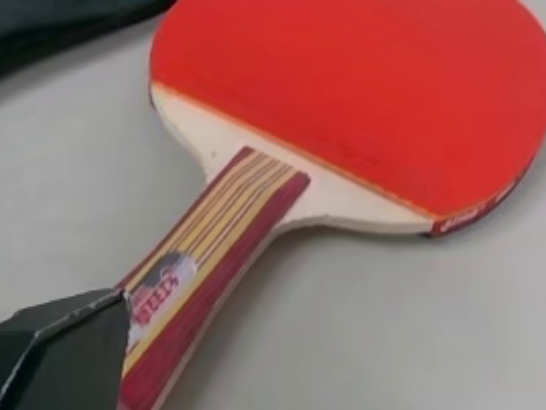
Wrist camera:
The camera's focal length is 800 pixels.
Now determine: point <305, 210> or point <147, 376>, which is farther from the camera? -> Of point <305, 210> and point <147, 376>, the more distant from the viewpoint is point <305, 210>.
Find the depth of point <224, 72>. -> The distance between the lens and point <224, 72> is 28.6 cm.
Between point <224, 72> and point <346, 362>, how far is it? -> The distance of point <346, 362> from point <224, 72> is about 11.4 cm.
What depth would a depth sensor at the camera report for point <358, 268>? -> The distance from the camera to point <358, 268> is 25.3 cm.
